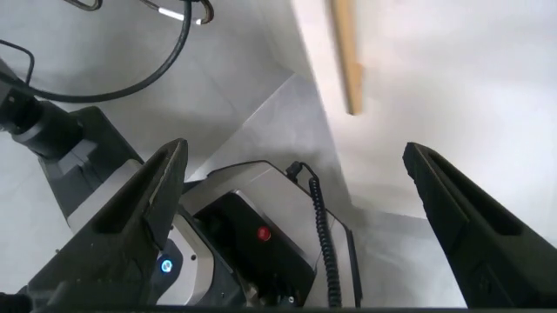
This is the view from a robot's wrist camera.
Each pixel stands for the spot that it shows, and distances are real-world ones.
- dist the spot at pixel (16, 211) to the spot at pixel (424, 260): 38 inches
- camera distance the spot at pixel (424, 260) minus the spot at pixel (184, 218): 10 inches
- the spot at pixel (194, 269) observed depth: 14 inches
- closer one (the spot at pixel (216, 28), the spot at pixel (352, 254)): The spot at pixel (352, 254)
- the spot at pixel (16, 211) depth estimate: 26 inches
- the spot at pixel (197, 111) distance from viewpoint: 34 inches
